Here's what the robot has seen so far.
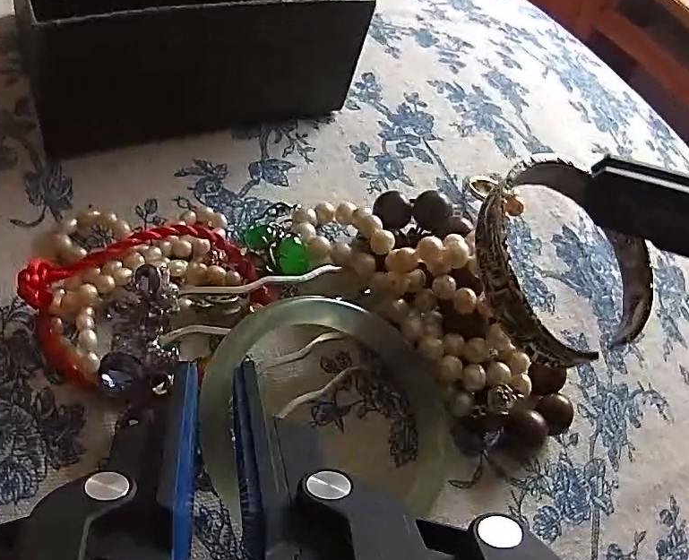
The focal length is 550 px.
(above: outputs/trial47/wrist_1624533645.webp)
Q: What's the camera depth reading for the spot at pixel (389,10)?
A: 31.9 centimetres.
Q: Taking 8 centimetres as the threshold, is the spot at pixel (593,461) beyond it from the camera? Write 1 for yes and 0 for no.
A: 1
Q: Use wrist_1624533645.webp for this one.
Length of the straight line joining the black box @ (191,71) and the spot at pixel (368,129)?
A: 8.7 centimetres.
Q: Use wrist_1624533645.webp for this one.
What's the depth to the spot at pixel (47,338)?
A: 12.9 centimetres.
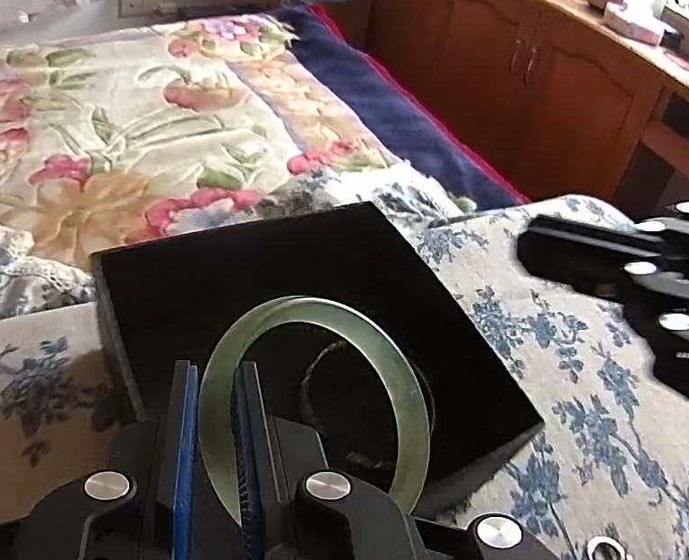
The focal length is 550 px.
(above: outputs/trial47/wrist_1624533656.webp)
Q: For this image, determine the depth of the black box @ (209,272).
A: 21.8 centimetres.
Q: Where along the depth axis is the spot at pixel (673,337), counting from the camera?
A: 13.2 centimetres.
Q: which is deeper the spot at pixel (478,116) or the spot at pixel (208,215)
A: The spot at pixel (478,116).
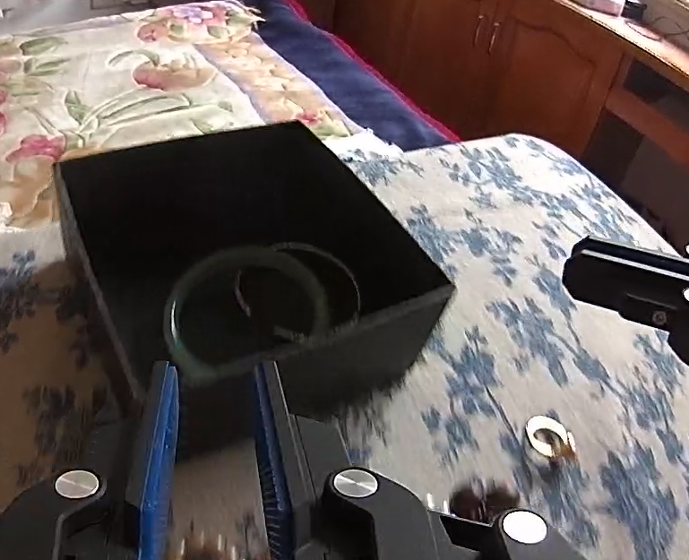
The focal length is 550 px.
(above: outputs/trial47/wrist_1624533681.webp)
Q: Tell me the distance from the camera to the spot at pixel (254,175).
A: 27.1 centimetres.
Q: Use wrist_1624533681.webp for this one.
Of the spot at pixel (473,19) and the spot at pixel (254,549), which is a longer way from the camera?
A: The spot at pixel (473,19).
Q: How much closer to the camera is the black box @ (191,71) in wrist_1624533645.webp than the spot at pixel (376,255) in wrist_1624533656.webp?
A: 7.1 centimetres.
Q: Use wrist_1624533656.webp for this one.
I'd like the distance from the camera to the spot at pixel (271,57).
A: 115.5 centimetres.
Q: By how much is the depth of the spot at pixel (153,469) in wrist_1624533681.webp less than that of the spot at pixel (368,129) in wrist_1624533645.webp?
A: 15.5 centimetres.
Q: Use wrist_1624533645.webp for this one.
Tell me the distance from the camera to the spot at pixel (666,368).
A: 20.5 centimetres.
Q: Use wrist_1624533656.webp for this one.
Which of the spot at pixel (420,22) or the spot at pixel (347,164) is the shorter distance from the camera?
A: The spot at pixel (347,164).
